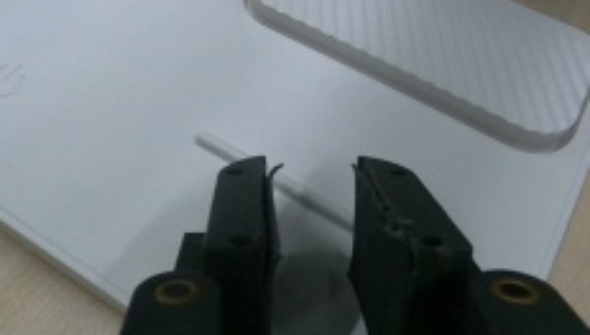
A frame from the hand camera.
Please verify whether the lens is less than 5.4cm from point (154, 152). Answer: No.
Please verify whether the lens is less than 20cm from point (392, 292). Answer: Yes.
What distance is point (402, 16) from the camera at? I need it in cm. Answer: 14.0cm.
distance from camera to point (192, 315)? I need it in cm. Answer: 6.2cm.
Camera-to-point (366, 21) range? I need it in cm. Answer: 13.9cm.
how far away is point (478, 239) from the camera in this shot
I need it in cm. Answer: 11.6cm.
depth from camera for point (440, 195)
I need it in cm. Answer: 12.1cm.
